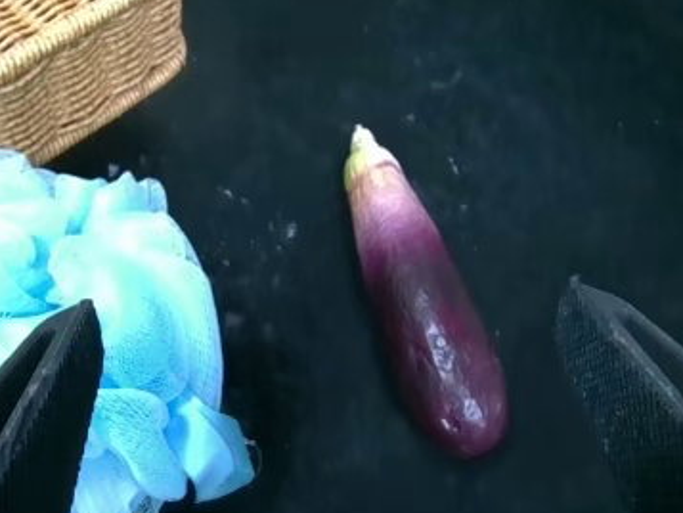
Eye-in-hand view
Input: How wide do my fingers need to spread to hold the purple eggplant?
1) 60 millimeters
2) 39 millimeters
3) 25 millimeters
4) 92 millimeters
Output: 2
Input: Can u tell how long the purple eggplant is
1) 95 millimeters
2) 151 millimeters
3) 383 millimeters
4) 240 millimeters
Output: 2
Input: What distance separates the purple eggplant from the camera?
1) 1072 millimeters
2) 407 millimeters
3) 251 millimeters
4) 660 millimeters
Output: 3
